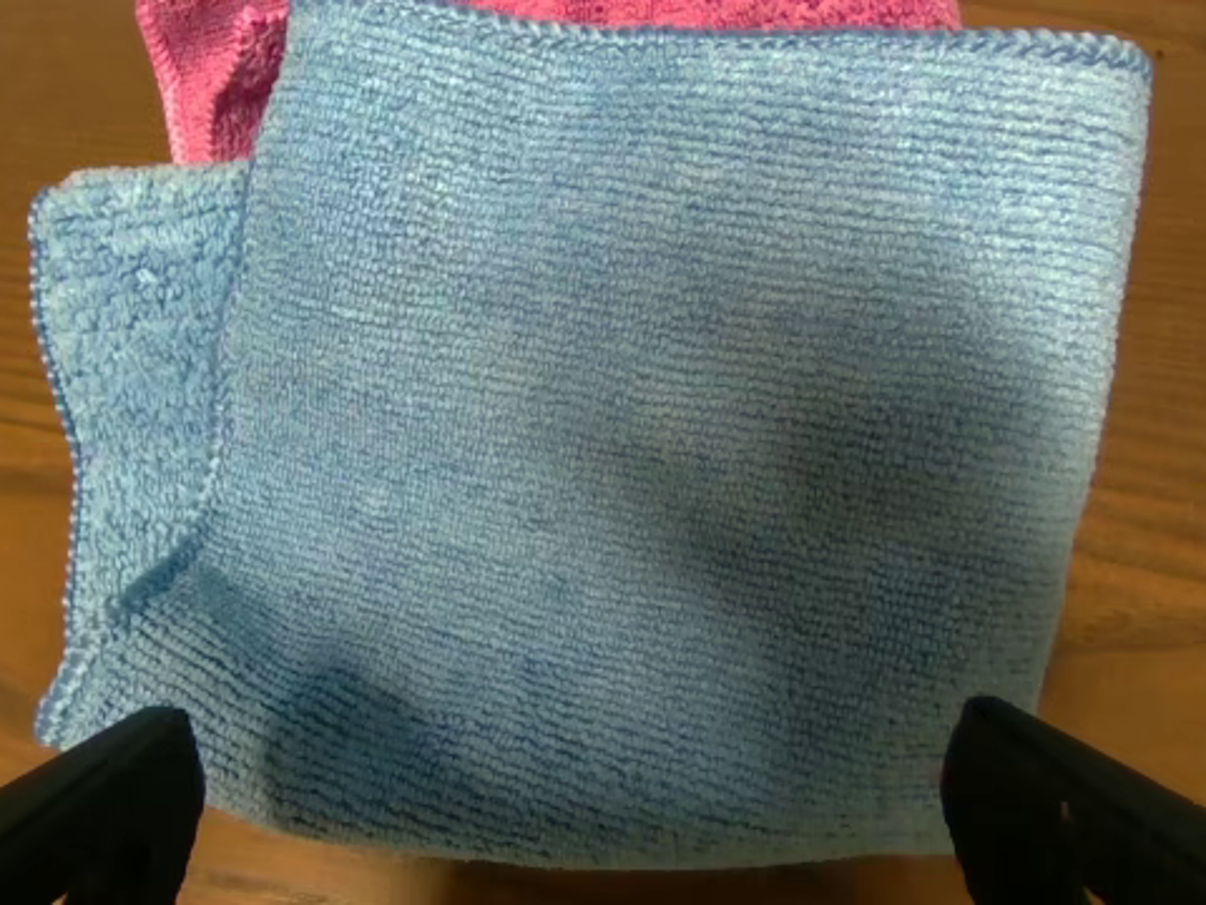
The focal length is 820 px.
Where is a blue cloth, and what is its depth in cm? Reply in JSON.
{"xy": [581, 380], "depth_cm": 12.4}
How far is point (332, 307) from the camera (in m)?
0.128
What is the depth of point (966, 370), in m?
0.114
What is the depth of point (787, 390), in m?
0.120
